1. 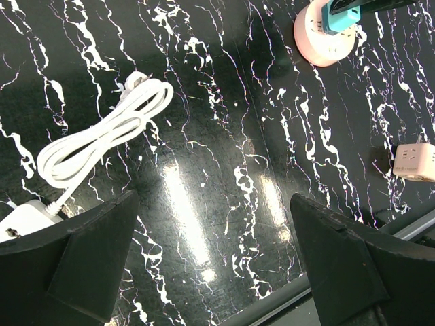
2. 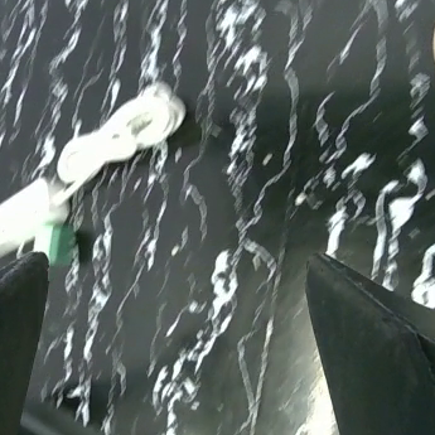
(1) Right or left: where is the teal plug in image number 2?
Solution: left
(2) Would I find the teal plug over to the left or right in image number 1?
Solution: right
